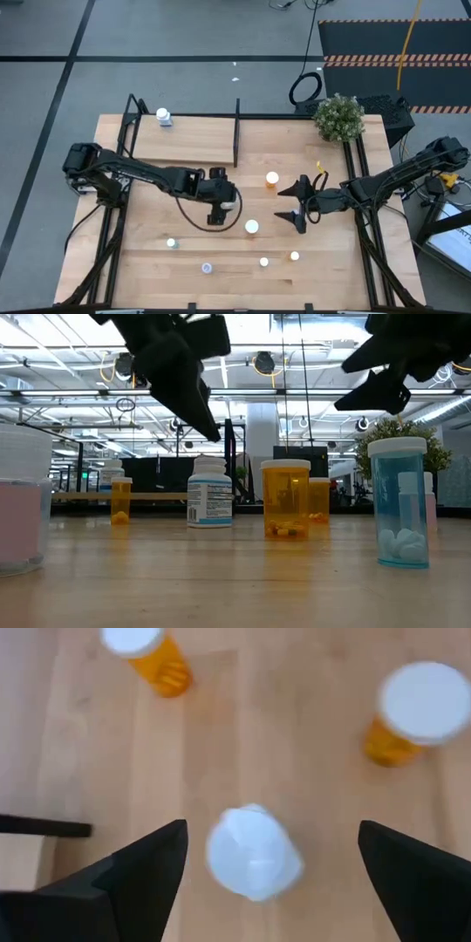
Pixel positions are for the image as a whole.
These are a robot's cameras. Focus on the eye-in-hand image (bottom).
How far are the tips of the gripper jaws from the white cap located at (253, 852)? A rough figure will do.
Around 2 cm.

